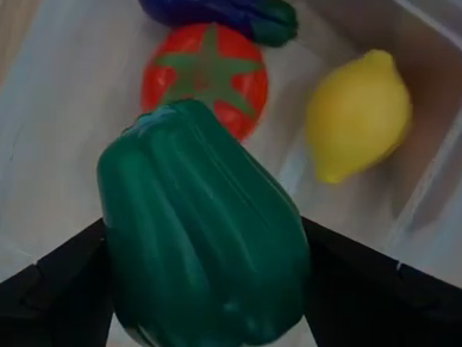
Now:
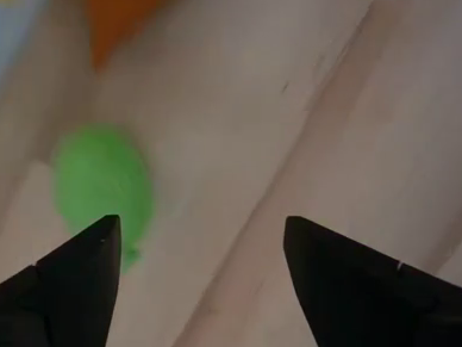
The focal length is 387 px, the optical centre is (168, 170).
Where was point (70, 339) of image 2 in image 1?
on the gripper
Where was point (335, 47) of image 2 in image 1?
out of view
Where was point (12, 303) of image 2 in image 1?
on the gripper
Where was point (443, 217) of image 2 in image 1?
out of view
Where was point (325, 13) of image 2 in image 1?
out of view
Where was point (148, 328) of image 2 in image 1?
out of view
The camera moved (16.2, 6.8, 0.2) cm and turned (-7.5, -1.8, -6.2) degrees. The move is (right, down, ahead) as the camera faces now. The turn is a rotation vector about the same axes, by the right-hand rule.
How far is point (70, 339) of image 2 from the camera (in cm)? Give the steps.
In image 1: it moves with the camera, so can't triangulate
Estimated depth ≈ 6.8 cm
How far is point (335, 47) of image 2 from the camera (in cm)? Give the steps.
In image 1: out of view, so can't triangulate
Estimated depth ≈ 21.8 cm
